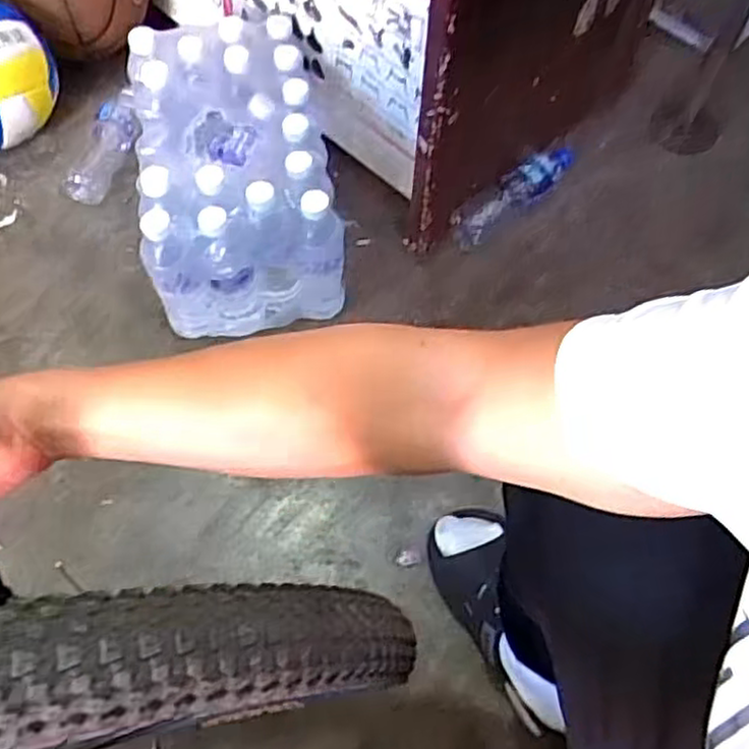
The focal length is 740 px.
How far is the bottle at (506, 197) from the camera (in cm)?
109.1
